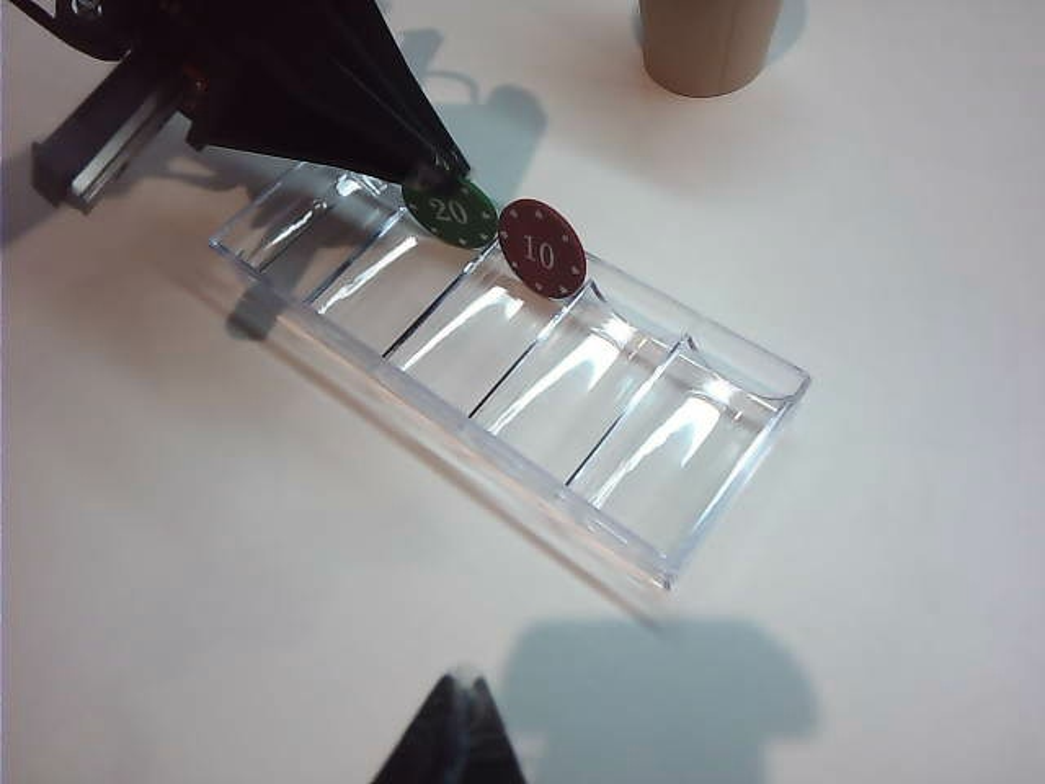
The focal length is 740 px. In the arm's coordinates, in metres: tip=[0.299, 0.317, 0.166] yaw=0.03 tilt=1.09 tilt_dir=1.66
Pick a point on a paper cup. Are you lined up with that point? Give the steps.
Paper cup: at (709, 43)
Spot straight below the gripper: (551, 762)
Offset right in the picture ≈ 0.063 m
Offset up in the picture ≈ 0.248 m
Picture right, in the arm's axes = (cos(yaw), sin(yaw)) = (cos(0.03), sin(0.03)) = (1.000, 0.030)
Picture up, in the arm's axes = (-sin(yaw), cos(yaw)) = (-0.030, 1.000)
Move = offset right · picture right + offset up · picture up = 0.063 · (1.000, 0.030) + 0.248 · (-0.030, 1.000) = (0.056, 0.250) m
New position = tip + move = (0.299, 0.317) + (0.056, 0.250) = (0.355, 0.567) m
Distance to move = √(0.056² + 0.250²) = 0.256 m
Lined up (within 0.02 m)? 0.256 ≥ 0.02, so no
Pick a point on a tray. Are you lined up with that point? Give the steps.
Tray: at (719, 476)
Spot straight below the gripper: (551, 762)
Offset right in the picture ≈ 0.053 m
Offset up in the picture ≈ 0.082 m
Picture right, in the arm's axes = (cos(yaw), sin(yaw)) = (cos(0.03), sin(0.03)) = (1.000, 0.030)
Picture up, in the arm's axes = (-sin(yaw), cos(yaw)) = (-0.030, 1.000)
Move = offset right · picture right + offset up · picture up = 0.053 · (1.000, 0.030) + 0.082 · (-0.030, 1.000) = (0.051, 0.084) m
New position = tip + move = (0.299, 0.317) + (0.051, 0.084) = (0.350, 0.401) m
Distance to move = √(0.051² + 0.084²) = 0.098 m
Lined up (within 0.02 m)? 0.098 ≥ 0.02, so no
